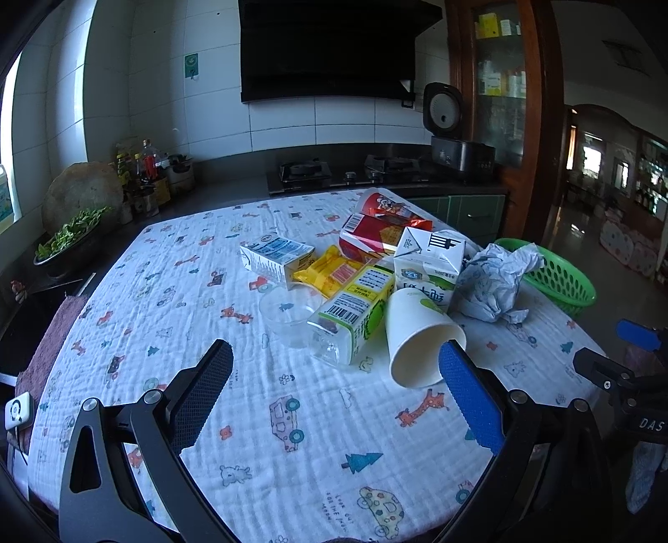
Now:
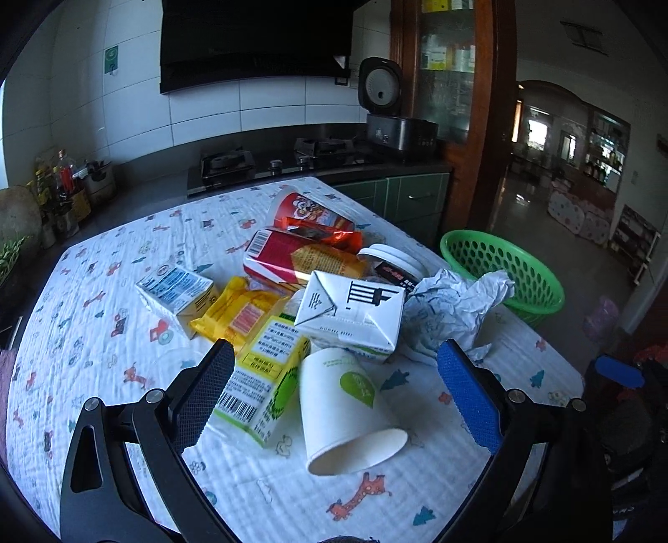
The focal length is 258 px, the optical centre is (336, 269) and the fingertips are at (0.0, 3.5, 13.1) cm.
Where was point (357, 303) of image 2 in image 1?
[435, 247]
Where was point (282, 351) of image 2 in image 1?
[377, 285]
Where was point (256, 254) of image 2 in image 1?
[352, 230]
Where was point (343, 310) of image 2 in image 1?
[425, 251]
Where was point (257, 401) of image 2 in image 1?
[359, 312]
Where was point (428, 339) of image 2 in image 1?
[480, 295]
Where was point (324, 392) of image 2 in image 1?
[408, 308]
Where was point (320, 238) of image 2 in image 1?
[400, 224]
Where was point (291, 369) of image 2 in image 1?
[381, 300]
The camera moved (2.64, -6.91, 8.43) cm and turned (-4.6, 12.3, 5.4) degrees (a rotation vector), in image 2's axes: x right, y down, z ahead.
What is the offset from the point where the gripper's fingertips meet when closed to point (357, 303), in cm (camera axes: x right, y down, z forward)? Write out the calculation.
Same point in image 1: (435, 247)
Lens distortion: small
With the camera's turn undone = (435, 247) rotated by (4.6, -12.3, -5.4) degrees = (373, 221)
Disparity in y = 221 - 303 = -82 px
Pixels from centre = 221 - 269 = -48 px
Depth = (focal length · move down - pixels from centre · move ahead) / disparity = (258 · (-6.91) - (-48) · 8.43) / (-82) = (-1782.78 - (-404.64)) / (-82) = -1378.14 / (-82) = 16.8 cm
Right of the camera = (x - centre x) · depth / focal length = (357 - 336) · 16.8 / 258 = 1.4 cm
Down from the camera = (y - centre y) · depth / focal length = (303 - 269) · 16.8 / 258 = 2.2 cm
Offset = (right, down, depth) - fingertips = (1.4, 2.2, 16.8) - (0.0, 3.5, 13.1) = (1.4, -1.3, 3.7) cm
Between the fingers? no
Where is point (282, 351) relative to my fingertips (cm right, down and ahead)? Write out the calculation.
Same point in image 1: (377, 285)
Lens distortion: small
With the camera's turn undone = (377, 285) rotated by (4.6, -12.3, -5.4) degrees = (322, 263)
Disparity in y = 263 - 351 = -88 px
Pixels from centre = 263 - 269 = -6 px
Depth = (focal length · move down - pixels from centre · move ahead) / disparity = (258 · (-6.91) - (-6) · 8.43) / (-88) = (-1782.78 - (-50.58)) / (-88) = -1732.2 / (-88) = 19.7 cm
Right of the camera ≈ -4.4 cm
Down from the camera ≈ 6.5 cm
Offset = (right, down, depth) - fingertips = (-4.4, 6.5, 19.7) - (0.0, 3.5, 13.1) = (-4.4, 3.0, 6.6) cm
Between the fingers? no
